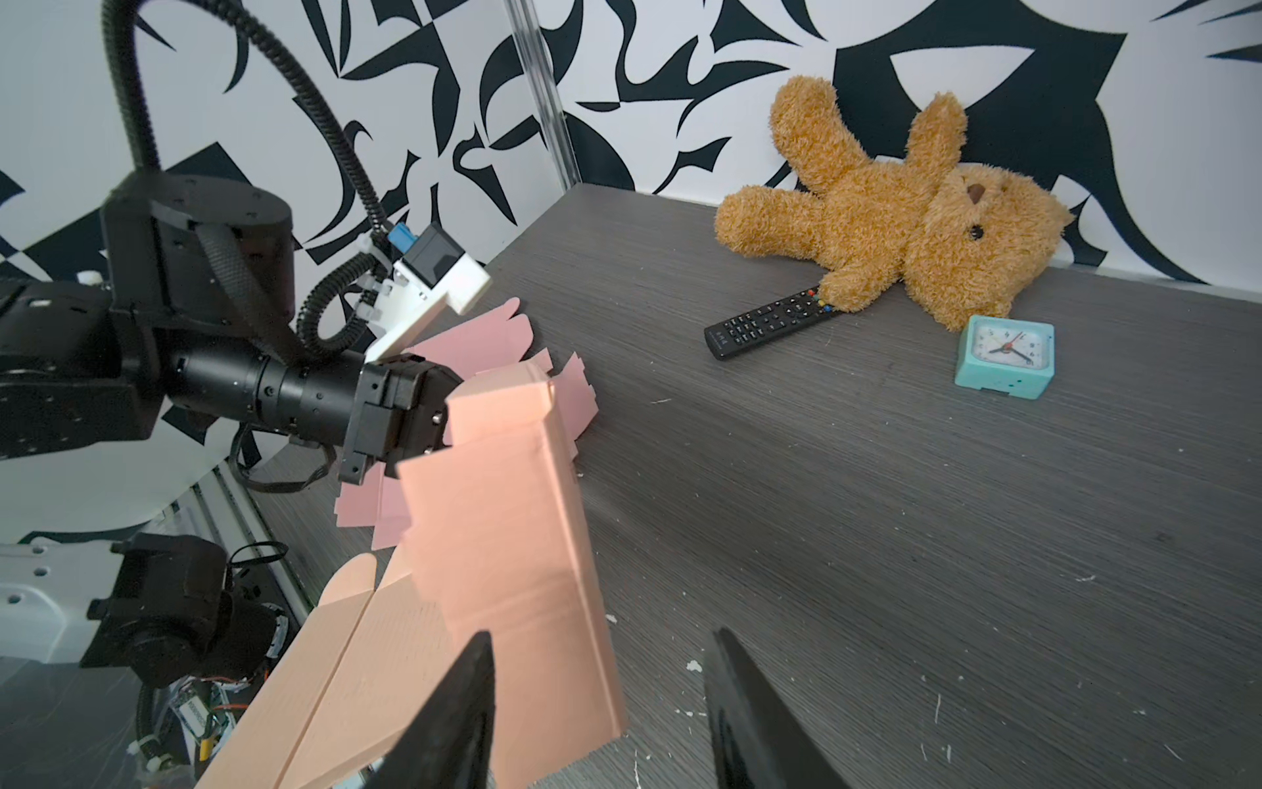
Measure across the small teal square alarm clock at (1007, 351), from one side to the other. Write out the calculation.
Actual span ≈ 6.5 cm
Edges: (1001, 392), (1013, 319)
Apparent span = √((1013 − 1001)² + (392 − 319)²) = 74 px
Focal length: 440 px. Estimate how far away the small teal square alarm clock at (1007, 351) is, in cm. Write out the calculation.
Depth = focal length × actual span ÷ apparent span = 440 × 6.5 ÷ 74 = 38.6 cm
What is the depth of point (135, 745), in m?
0.391
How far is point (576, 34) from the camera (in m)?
0.697
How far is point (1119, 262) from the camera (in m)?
0.453
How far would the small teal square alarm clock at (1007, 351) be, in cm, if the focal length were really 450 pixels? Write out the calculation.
Depth = focal length × actual span ÷ apparent span = 450 × 6.5 ÷ 74 = 39.5 cm
